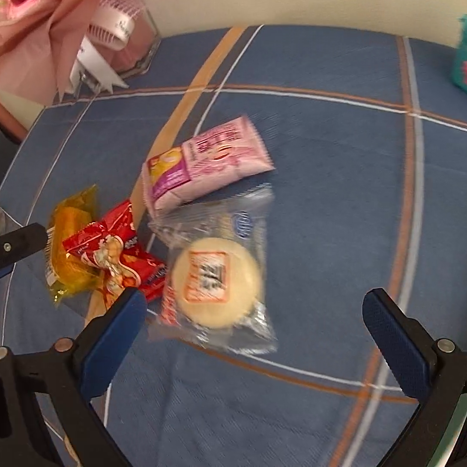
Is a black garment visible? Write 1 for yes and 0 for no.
0
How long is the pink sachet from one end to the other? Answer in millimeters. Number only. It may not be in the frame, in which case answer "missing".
103
